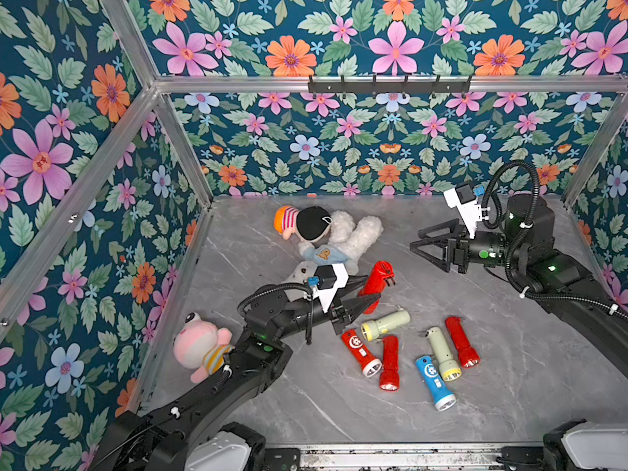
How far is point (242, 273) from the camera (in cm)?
105.1
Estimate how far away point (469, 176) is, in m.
1.204
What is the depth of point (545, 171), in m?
1.185
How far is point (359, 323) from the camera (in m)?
0.936
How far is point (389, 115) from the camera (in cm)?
103.8
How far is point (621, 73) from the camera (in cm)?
93.9
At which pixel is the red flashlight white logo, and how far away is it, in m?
(371, 367), 0.844 m
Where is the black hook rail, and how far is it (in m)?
(341, 87), 0.935 m
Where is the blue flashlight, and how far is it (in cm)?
(444, 400), 79.6 cm
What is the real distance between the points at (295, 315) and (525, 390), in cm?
56.7
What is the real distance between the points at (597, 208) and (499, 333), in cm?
51.5
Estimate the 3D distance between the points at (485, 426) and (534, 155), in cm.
76.7
